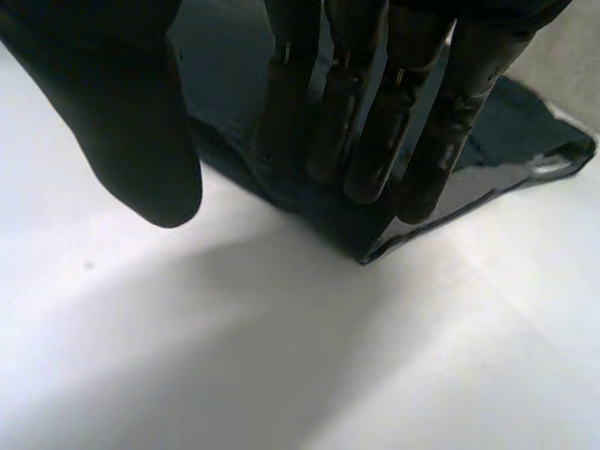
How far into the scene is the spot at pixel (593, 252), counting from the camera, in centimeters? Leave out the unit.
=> 26.9
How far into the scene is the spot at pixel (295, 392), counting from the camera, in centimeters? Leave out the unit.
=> 13.6
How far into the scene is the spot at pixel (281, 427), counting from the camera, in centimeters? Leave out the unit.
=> 12.7
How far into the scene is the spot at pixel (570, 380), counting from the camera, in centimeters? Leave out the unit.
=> 17.6
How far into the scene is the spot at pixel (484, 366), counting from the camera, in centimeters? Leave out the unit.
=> 16.5
